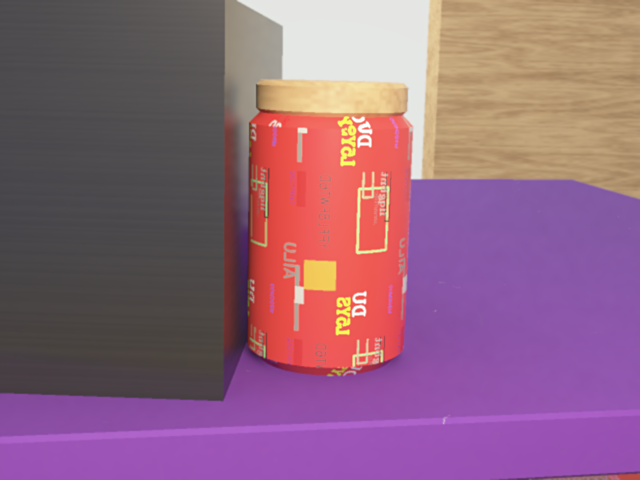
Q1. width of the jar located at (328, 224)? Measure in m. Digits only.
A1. 0.076

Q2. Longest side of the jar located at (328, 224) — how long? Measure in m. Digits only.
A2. 0.135

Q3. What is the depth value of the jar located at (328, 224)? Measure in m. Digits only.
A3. 0.410

